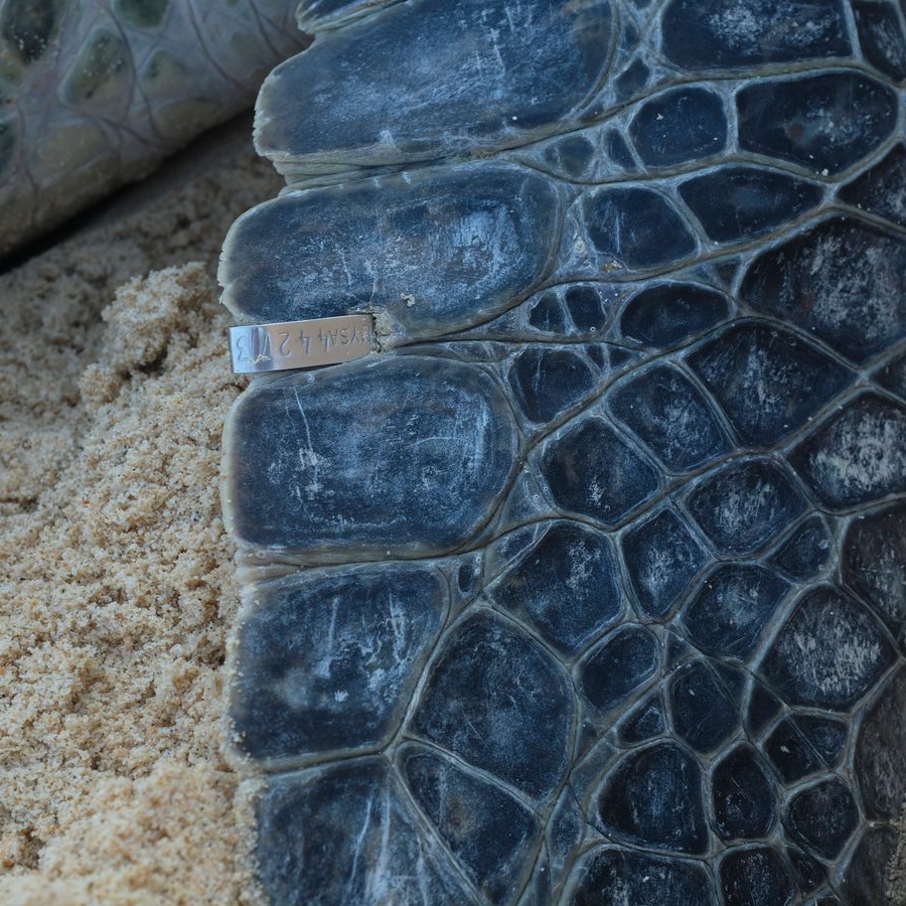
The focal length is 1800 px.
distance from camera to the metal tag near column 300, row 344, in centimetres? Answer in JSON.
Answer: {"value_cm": 47.0}
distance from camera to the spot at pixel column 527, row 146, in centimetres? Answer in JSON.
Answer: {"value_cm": 48.8}
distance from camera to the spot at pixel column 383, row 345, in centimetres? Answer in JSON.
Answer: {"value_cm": 47.4}
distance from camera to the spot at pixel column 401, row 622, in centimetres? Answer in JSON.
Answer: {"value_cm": 45.0}
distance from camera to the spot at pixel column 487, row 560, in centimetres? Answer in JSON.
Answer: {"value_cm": 45.6}
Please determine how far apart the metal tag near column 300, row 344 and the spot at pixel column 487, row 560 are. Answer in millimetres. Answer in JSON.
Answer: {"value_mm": 76}
